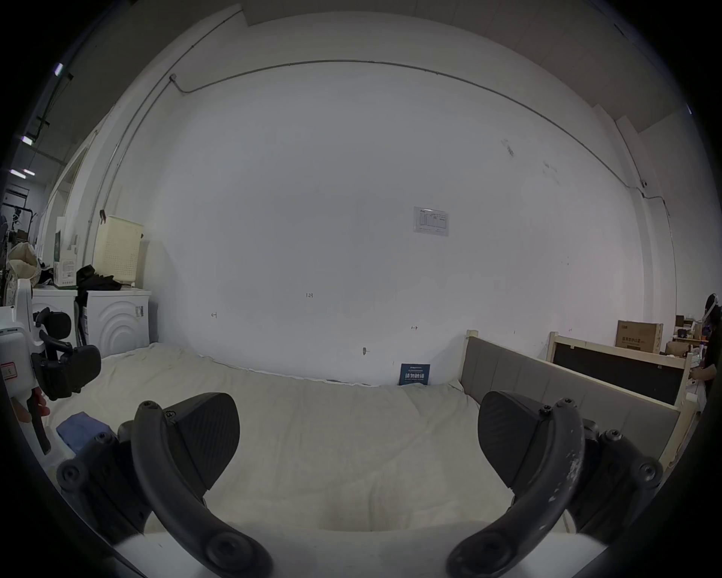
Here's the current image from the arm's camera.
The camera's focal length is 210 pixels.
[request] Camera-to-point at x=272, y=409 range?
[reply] That's 71.0 cm.
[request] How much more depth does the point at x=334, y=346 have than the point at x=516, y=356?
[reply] Around 51.1 cm, I think.
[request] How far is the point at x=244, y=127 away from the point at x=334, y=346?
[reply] They're about 178.0 cm apart.
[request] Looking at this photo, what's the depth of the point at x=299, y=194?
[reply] Somewhere near 120.0 cm.
